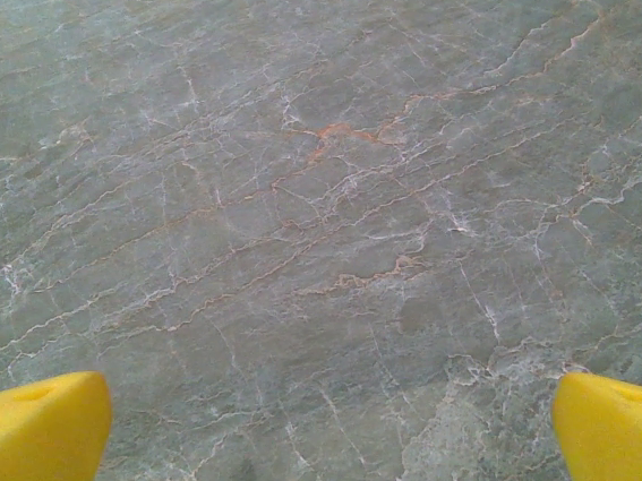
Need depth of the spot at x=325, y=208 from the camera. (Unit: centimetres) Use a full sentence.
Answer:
The distance from the camera to the spot at x=325, y=208 is 19.0 cm.
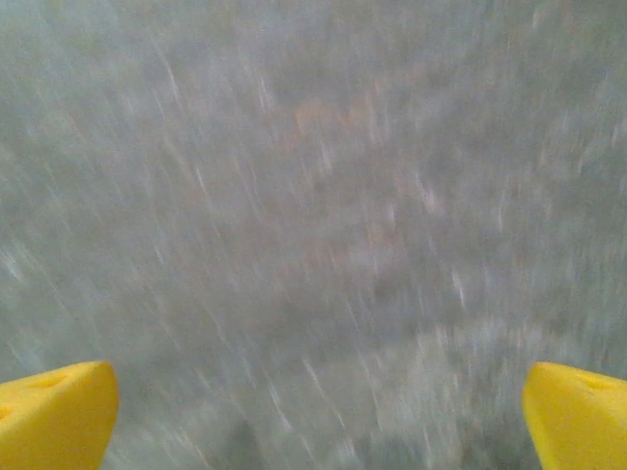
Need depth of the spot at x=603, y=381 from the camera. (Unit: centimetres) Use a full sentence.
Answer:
The distance from the camera to the spot at x=603, y=381 is 7.9 cm.
